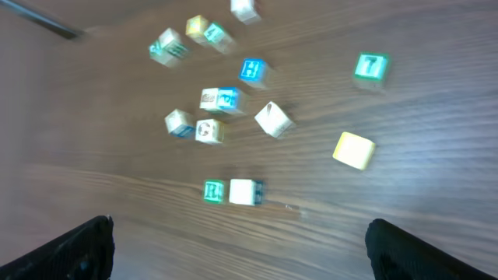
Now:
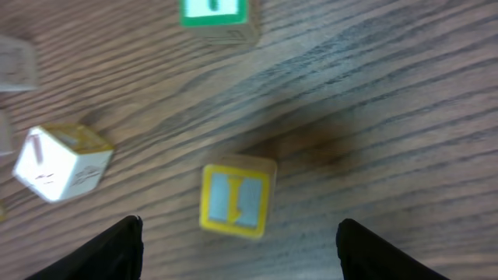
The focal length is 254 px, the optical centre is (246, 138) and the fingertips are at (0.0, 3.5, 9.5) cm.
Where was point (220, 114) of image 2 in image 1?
[352, 119]
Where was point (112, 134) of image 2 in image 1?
[294, 115]
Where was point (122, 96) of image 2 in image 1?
[305, 100]
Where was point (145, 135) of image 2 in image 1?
[311, 120]
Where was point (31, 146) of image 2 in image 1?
[266, 108]
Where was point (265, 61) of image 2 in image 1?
[383, 100]
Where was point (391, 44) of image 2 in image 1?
[450, 106]
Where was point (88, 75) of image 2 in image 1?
[292, 87]
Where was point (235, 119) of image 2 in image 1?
[359, 122]
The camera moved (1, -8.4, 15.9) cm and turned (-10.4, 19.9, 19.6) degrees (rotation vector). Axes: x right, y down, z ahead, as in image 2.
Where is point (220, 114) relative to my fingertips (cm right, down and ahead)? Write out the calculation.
Match in image 1: (352, 119)
Lens distortion: small
With the camera's turn undone = (352, 119) rotated by (10.4, -19.9, -19.6) degrees = (242, 56)
Disparity in y = 56 − 114 = -58 px
Pixels from centre = 56 − 138 = -82 px
Depth = (focal length × move down − pixels from centre × move ahead) / disparity = (254 × (-8.4) − (-82) × 15.9) / (-58) = (-2133.6 − (-1303.8)) / (-58) = -829.8 / (-58) = 14.3 cm
Right of the camera = (x − centre x) × depth / focal length = (220 − 246) × 14.3 / 254 = -1.5 cm
Down from the camera = (y − centre y) × depth / focal length = (114 − 138) × 14.3 / 254 = -1.4 cm
From the fingertips = (right, down, depth) − fingertips = (-1.5, -1.4, 14.3) − (0.0, 3.5, 9.5) = (-1.5, -4.9, 4.8) cm
Between the fingers? no
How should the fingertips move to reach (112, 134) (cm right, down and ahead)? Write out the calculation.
Match in image 1: (294, 115)
Lens distortion: small
With the camera's turn undone = (294, 115) rotated by (10.4, -19.9, -19.6) degrees = (187, 67)
Disparity in x = 187 − 112 = 75 px
Pixels from centre = 187 − 246 = -59 px
Depth = (focal length × move right − pixels from centre × move ahead) / disparity = (254 × 1 − (-59) × 15.9) / 75 = (254 − (-938.1)) / 75 = 1192.1 / 75 = 15.9 cm
Right of the camera = (x − centre x) × depth / focal length = (112 − 246) × 15.9 / 254 = -8.4 cm
Down from the camera = (y − centre y) × depth / focal length = (134 − 138) × 15.9 / 254 = -0.3 cm
From the fingertips = (right, down, depth) − fingertips = (-8.4, -0.3, 15.9) − (0.0, 3.5, 9.5) = (-8.4, -3.8, 6.4) cm
Between the fingers? no
